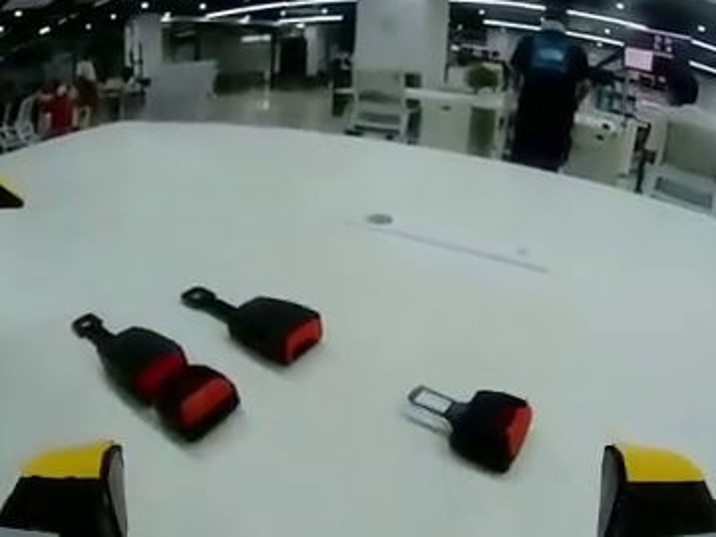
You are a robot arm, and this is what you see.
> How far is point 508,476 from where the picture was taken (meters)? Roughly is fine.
0.25 meters
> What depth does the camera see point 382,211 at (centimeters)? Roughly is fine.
71 centimeters
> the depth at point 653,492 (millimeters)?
69 millimeters
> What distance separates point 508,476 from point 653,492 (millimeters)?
210 millimeters
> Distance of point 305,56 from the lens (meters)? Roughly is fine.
5.37 meters
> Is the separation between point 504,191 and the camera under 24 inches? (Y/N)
N
